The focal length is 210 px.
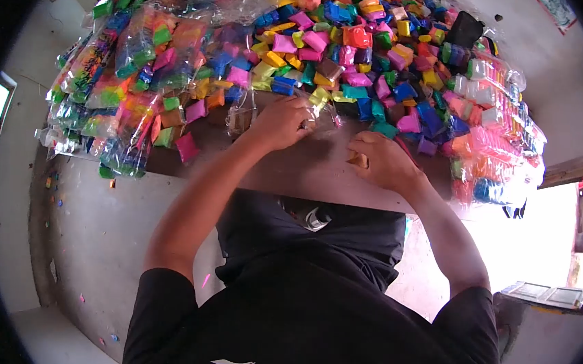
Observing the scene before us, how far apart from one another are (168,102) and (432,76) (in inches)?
27.30

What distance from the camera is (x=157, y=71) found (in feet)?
1.308

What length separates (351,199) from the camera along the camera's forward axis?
460mm

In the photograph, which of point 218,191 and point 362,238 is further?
point 362,238

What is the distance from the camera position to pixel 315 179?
1.554ft

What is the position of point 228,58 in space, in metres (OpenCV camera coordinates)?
(-0.168, -0.320, 0.463)

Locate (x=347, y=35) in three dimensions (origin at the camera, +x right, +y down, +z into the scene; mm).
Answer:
(132, -359, 409)

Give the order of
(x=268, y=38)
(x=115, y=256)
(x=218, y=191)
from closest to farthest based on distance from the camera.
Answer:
(x=218, y=191), (x=268, y=38), (x=115, y=256)

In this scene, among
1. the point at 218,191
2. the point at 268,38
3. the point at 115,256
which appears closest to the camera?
the point at 218,191

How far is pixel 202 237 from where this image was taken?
1.041 ft

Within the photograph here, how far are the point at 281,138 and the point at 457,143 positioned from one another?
0.433 m

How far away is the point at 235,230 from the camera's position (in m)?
0.502

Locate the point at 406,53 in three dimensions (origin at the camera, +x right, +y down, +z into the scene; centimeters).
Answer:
(28.4, -32.5, 39.8)

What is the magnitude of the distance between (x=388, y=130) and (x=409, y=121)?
6.8 cm

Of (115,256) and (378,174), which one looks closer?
(378,174)

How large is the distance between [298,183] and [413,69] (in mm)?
441

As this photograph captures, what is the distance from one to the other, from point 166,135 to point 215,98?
0.527 ft

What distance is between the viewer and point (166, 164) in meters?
0.469

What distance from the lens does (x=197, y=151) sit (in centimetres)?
48.8

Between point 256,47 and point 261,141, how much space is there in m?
0.296

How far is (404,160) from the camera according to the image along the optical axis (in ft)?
1.082

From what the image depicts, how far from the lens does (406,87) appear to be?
0.442 m
